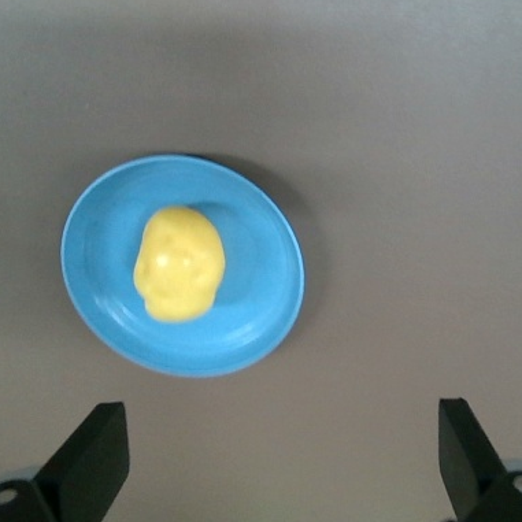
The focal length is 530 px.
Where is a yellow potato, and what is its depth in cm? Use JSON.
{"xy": [180, 263], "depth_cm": 39.0}
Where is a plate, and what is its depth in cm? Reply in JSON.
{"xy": [258, 300], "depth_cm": 44.5}
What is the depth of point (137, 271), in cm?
39.9
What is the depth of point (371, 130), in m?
0.403
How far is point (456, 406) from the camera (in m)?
0.141
